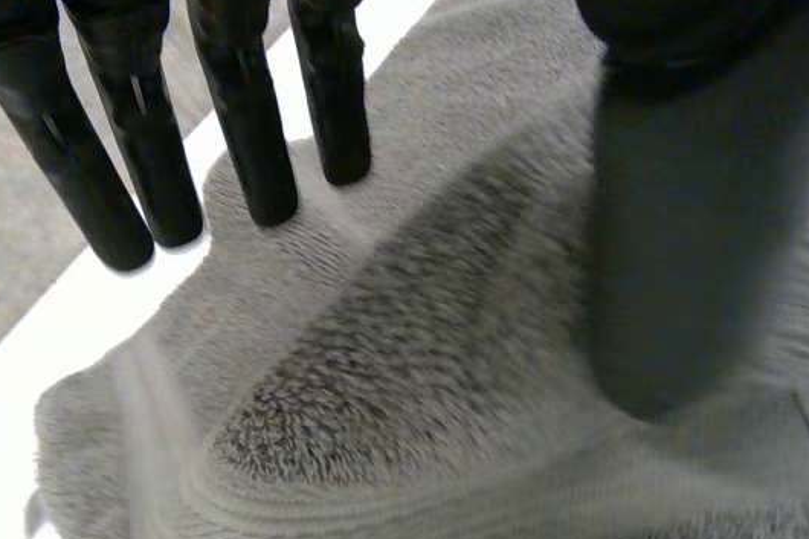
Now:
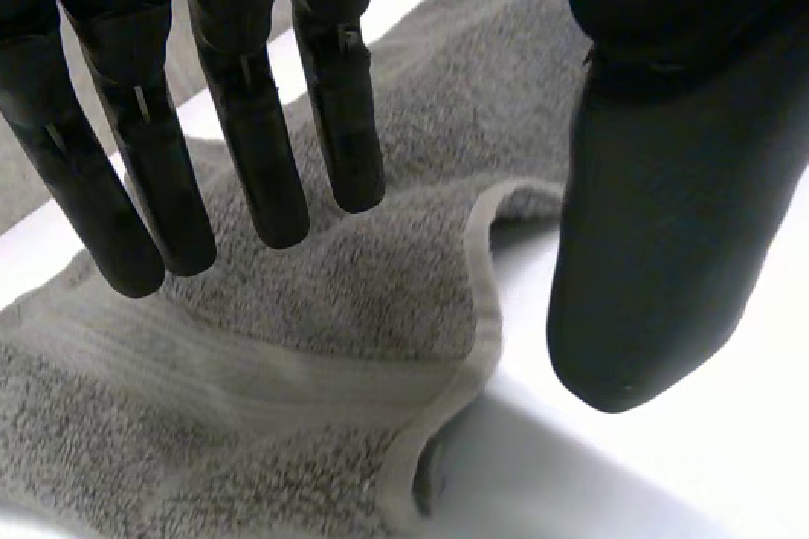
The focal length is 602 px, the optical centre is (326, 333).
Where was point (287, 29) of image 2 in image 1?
[285, 31]
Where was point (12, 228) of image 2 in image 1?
[45, 295]
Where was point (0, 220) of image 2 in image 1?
[31, 289]
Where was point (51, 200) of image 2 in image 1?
[79, 258]
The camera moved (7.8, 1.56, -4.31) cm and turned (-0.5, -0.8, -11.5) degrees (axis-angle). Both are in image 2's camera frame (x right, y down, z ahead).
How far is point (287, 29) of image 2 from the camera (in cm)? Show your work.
Match in image 1: (285, 31)
Lens distortion: small
Without the rotation = (285, 31) rotated by (0.5, 0.8, 11.5) degrees = (355, 23)
Shift in x = 355 - 287 = 68 px
Pixels from centre = 355 - 326 = 29 px
Depth = (focal length * move right - pixels from centre * move ahead) / shift = (602 * 7.8 - 29 * (-4.31)) / 68 = (4695.6 - (-124.99)) / 68 = 4820.59 / 68 = 70.9 cm
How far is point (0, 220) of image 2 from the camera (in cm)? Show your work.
Match in image 1: (31, 289)
Lens distortion: small
Without the rotation = (31, 289) rotated by (0.5, 0.8, 11.5) degrees = (56, 227)
Shift in x = 56 - 0 = 56 px
Pixels from centre = 56 - 326 = -270 px
Depth = (focal length * move right - pixels from centre * move ahead) / shift = (602 * 7.8 - (-270) * (-4.31)) / 56 = (4695.6 - 1163.7) / 56 = 3531.9 / 56 = 63.1 cm
